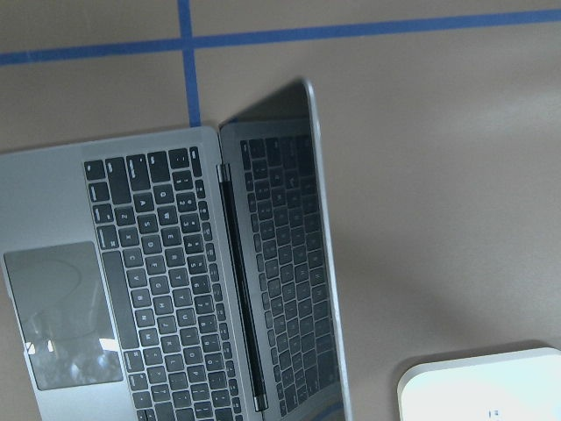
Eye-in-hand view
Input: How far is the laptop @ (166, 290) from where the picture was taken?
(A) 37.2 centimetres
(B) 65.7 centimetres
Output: (A) 37.2 centimetres
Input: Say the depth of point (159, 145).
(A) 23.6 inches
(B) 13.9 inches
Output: (B) 13.9 inches
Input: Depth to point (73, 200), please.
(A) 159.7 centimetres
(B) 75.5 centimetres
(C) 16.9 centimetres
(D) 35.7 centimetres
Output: (D) 35.7 centimetres
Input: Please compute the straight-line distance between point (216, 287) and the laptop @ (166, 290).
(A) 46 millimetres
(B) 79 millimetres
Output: (A) 46 millimetres
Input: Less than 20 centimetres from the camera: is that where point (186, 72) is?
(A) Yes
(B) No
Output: (B) No
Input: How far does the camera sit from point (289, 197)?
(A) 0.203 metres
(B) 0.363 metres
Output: (B) 0.363 metres
